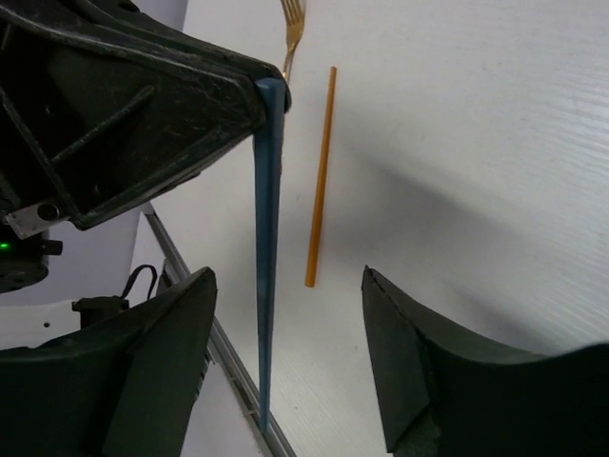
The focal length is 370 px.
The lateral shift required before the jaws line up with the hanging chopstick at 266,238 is 0.6 cm left.
